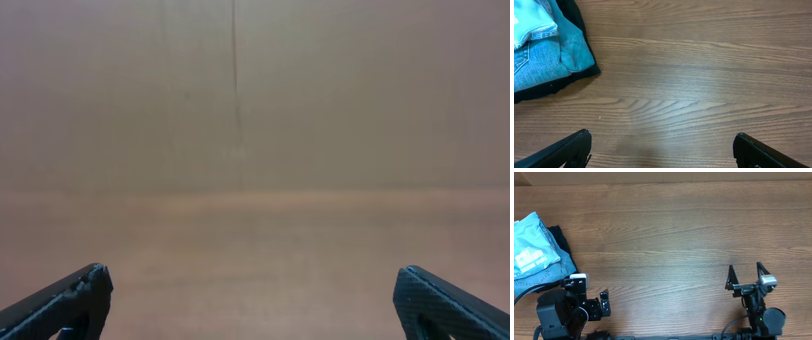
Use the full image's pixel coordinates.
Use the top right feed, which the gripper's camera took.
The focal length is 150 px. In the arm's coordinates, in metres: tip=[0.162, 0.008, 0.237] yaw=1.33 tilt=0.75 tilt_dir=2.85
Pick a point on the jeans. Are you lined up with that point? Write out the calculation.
Jeans: pixel (542, 65)
Spot straight below the gripper: (656, 132)
Gap right in the picture ~ -0.183 m
Gap up in the picture ~ 0.098 m
Picture right, in the arm's axes = (cos(yaw), sin(yaw)) = (cos(1.33), sin(1.33)) = (0.238, 0.971)
Picture up, in the arm's axes = (-sin(yaw), cos(yaw)) = (-0.971, 0.238)
Move = gap right * picture right + gap up * picture up = -0.183 * (0.238, 0.971) + 0.098 * (-0.971, 0.238) = (-0.139, -0.154) m
New position = tip + move = (0.162, 0.008) + (-0.139, -0.154) = (0.023, -0.146) m
Distance to move = sqrt((-0.139)**2 + (-0.154)**2) = 0.207 m
Lined up (within 0.02 m)? 0.207 >= 0.02, so no
